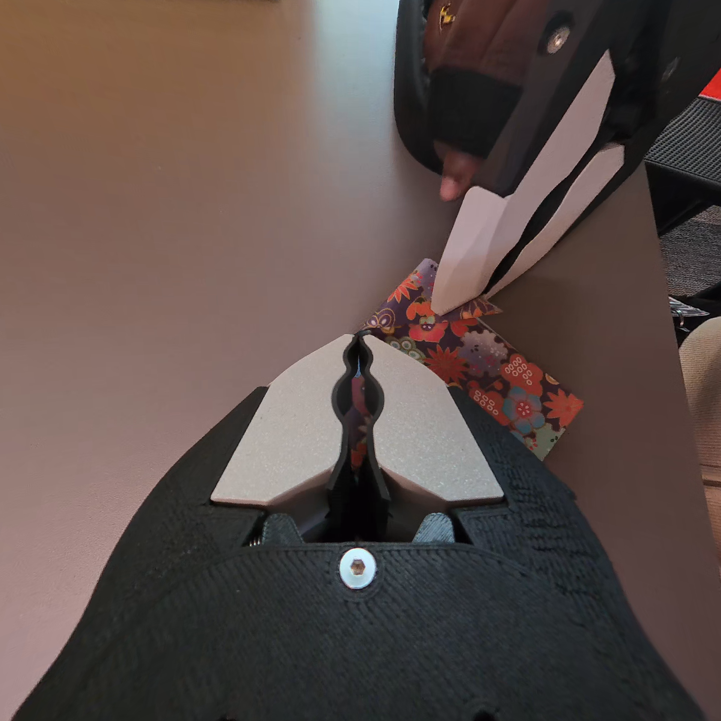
### How much distance separates the camera from the floral paper located at (483, 359)?
0.147 m

### Is point (19, 374) in excess of 0.3 m from the lens?
no

### Which is nearer in depth, point (293, 290) or point (399, 28)?
point (293, 290)

### Estimate the distance from the camera to point (37, 394).
0.130 m

### Would point (26, 89) be more than 0.075 m from the camera in this shot?
yes

### Estimate the real-world distance between point (293, 290) and the floral paper located at (483, 359).
0.100 m

### what is distance of point (647, 619) to the camera
0.125 m

